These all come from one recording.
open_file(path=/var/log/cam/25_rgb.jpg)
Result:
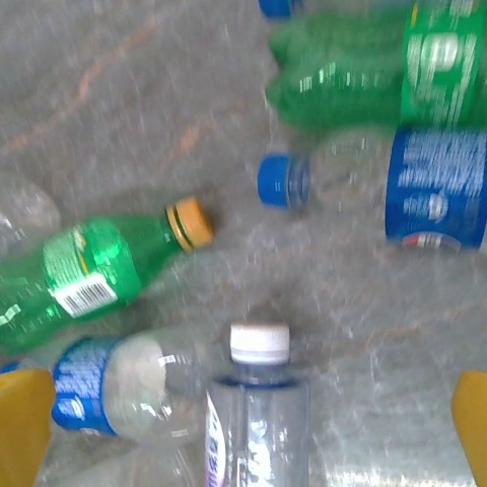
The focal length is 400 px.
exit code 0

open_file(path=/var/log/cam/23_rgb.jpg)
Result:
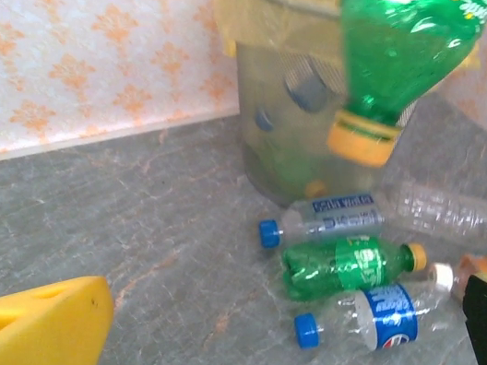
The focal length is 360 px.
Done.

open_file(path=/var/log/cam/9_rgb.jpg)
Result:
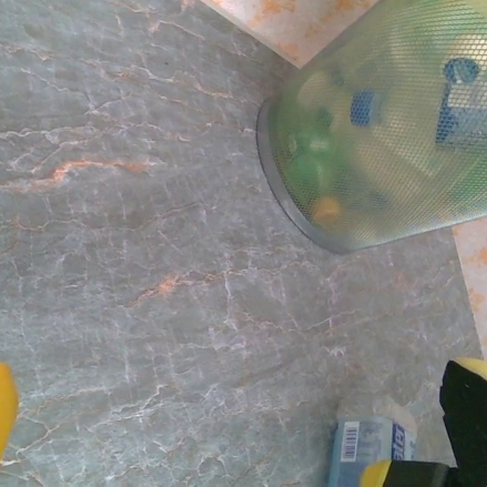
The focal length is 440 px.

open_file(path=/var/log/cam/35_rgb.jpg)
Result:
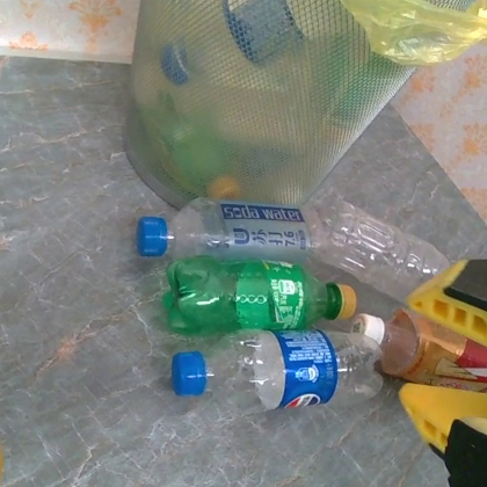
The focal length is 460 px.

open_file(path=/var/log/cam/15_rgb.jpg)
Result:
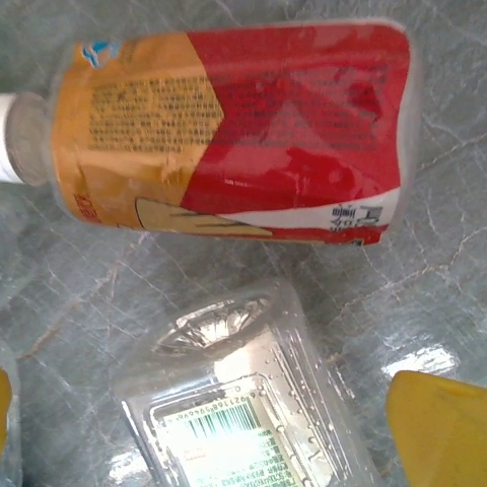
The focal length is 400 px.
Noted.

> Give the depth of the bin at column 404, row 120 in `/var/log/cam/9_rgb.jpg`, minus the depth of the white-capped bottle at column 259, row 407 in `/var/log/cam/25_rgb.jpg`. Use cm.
15.5 centimeters
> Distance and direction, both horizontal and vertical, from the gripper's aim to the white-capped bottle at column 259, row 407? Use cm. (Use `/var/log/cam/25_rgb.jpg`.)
right by 0.2 centimeters and down by 8.2 centimeters
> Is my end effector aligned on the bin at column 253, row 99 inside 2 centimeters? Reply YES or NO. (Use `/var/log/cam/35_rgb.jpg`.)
NO
